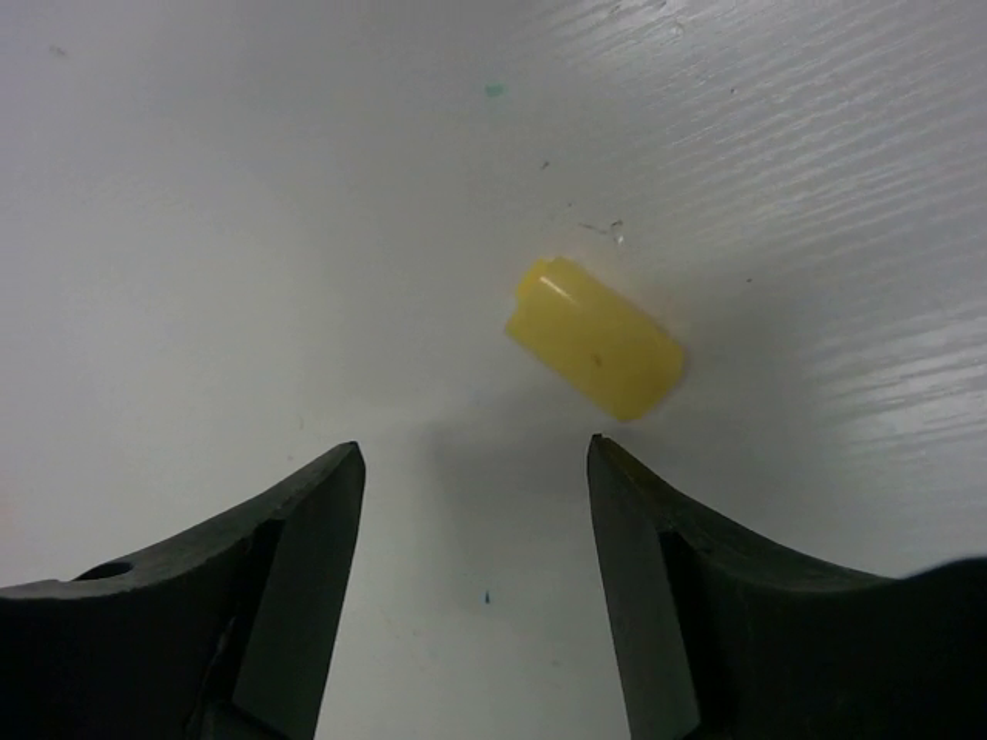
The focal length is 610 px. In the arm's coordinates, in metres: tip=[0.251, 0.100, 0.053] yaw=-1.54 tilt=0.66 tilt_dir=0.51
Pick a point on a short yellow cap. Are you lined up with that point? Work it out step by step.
Short yellow cap: at (597, 338)
Going straight down, the gripper lands at: (512, 413)
Offset right in the image ≈ 0.024 m
Offset up in the image ≈ 0.023 m
Image right, in the arm's axes = (cos(yaw), sin(yaw)) = (cos(-1.54), sin(-1.54)) = (0.031, -1.000)
Image up, in the arm's axes = (-sin(yaw), cos(yaw)) = (1.000, 0.031)
Move = offset right × image right + offset up × image up = 0.024 × (0.031, -1.000) + 0.023 × (1.000, 0.031) = (0.024, -0.023) m
New position = tip + move = (0.251, 0.100) + (0.024, -0.023) = (0.275, 0.077) m
Length of the move = √(0.024² + (-0.023)²) = 0.033 m
Lined up (within 0.02 m)? 0.033 ≥ 0.02, so no
